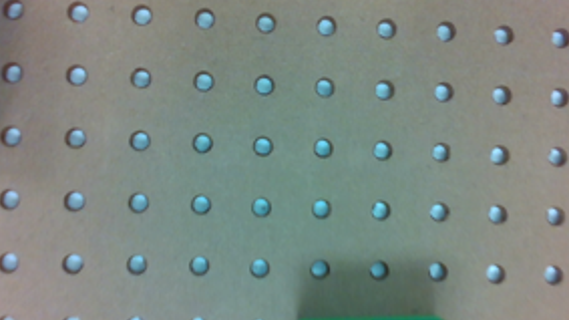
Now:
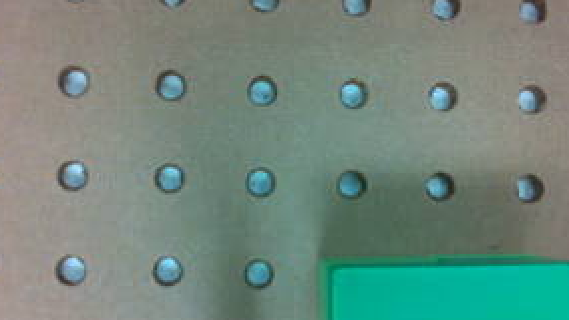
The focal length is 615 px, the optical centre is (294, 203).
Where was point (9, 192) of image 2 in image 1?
[94, 276]
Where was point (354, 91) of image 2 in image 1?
[322, 205]
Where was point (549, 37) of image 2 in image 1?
[452, 171]
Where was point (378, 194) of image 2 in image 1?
[338, 275]
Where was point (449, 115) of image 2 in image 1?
[384, 223]
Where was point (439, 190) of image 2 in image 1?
[378, 272]
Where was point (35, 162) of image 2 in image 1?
[111, 256]
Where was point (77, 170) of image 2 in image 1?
[138, 261]
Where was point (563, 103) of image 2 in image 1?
[462, 215]
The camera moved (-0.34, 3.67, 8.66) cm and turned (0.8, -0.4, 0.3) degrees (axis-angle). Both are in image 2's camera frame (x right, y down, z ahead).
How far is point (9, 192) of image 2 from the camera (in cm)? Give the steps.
In image 1: (94, 276)
Lens distortion: small
Without the rotation = (94, 276) rotated by (-0.8, 0.4, -0.3) degrees = (99, 286)
Disparity in y = 286 − 192 = 94 px
Pixels from centre = 286 − 203 = 83 px
Depth = (focal length × move down − pixels from centre × move ahead) / disparity = (615 × 3.67 − 83 × 8.66) / 94 = (2257.05 − 718.78) / 94 = 1538.27 / 94 = 16.4 cm
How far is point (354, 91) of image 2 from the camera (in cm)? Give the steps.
In image 1: (322, 205)
Lens distortion: small
Without the rotation = (322, 205) rotated by (-0.8, 0.4, -0.3) degrees = (326, 213)
Disparity in y = 213 − 91 = 122 px
Pixels from centre = 213 − 203 = 10 px
Depth = (focal length × move down − pixels from centre × move ahead) / disparity = (615 × 3.67 − 10 × 8.66) / 122 = (2257.05 − 86.6) / 122 = 2170.45 / 122 = 17.8 cm
